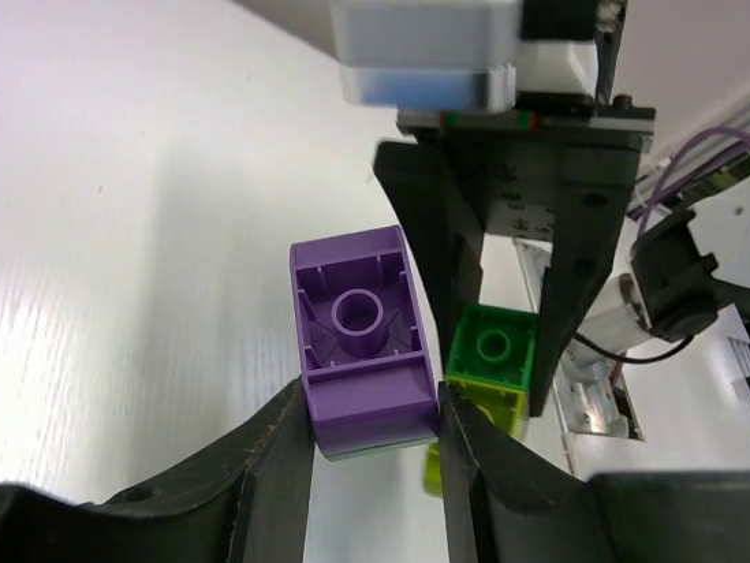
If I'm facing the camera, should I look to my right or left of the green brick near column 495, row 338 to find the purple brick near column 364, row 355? Right.
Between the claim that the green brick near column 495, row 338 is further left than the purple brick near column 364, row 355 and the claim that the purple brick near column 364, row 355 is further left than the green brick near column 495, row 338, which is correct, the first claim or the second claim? The second claim.
